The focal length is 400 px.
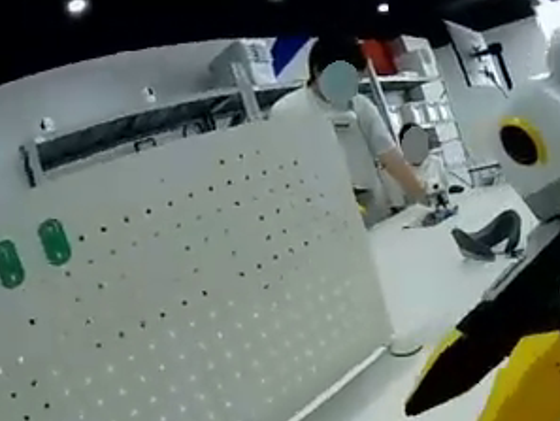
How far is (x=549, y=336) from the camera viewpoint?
99 mm

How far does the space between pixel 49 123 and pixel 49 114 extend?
0.658m

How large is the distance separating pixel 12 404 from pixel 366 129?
191.5cm

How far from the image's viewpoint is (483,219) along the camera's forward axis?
1.184m

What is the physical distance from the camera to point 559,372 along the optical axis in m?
0.092

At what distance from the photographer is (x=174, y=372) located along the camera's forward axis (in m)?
0.382

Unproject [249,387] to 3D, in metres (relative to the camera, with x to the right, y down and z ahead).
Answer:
(-0.037, 0.204, 0.430)

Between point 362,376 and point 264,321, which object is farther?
point 362,376

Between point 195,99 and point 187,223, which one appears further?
point 195,99

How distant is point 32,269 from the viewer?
1.053 ft

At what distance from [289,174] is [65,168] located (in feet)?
8.079

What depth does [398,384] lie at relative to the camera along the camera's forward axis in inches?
18.24

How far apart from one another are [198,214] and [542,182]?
0.343 meters

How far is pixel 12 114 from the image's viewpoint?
7.641 feet

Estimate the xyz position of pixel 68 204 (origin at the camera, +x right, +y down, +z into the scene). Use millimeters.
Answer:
(-205, -15, 352)

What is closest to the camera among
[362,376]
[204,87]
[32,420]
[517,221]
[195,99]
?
[32,420]

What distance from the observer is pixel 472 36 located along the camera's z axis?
6.182 feet

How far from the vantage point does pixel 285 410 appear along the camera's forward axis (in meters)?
0.452

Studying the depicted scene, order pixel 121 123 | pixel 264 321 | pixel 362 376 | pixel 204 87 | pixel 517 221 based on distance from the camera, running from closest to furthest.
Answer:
1. pixel 264 321
2. pixel 362 376
3. pixel 517 221
4. pixel 121 123
5. pixel 204 87

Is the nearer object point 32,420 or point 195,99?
point 32,420

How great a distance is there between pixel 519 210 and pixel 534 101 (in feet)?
3.953

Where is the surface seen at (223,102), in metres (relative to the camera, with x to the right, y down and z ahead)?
(-0.438, -0.847, 3.014)

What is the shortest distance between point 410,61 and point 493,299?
16.712 feet
